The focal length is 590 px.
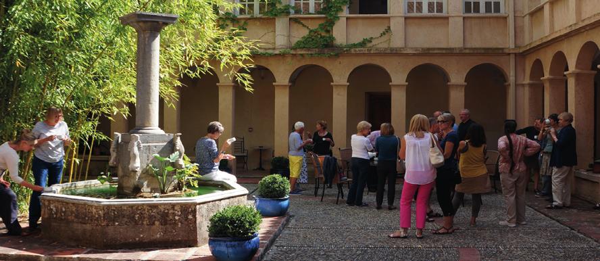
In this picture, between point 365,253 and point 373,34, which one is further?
point 373,34

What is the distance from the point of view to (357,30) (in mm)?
15867

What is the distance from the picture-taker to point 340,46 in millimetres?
15820

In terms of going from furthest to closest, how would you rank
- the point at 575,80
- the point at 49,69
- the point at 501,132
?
the point at 501,132, the point at 575,80, the point at 49,69

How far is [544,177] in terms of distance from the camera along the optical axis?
11.5 metres

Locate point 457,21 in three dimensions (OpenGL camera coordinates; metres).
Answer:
(4.15, 2.86, -15.55)

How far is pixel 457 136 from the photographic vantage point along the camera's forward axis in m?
8.20

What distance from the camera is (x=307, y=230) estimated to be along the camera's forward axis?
8.10m

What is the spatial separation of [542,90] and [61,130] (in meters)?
12.2

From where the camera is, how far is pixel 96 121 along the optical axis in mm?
9578

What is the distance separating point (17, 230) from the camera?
723 centimetres

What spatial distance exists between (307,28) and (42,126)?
31.0 feet

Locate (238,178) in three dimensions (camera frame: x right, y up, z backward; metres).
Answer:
(-1.63, -1.28, -15.59)

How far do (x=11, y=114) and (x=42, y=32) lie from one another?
50.1 inches

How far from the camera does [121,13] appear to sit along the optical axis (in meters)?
8.47

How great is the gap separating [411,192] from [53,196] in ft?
13.9

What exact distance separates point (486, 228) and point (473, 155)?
107 cm

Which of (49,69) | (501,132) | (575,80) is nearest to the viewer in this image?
(49,69)

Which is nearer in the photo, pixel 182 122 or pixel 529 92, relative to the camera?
pixel 529 92

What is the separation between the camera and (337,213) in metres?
9.61

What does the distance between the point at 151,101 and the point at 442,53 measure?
1002 centimetres

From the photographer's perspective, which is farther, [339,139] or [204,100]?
[204,100]

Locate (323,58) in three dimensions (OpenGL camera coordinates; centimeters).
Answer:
(65, 194, -1592)
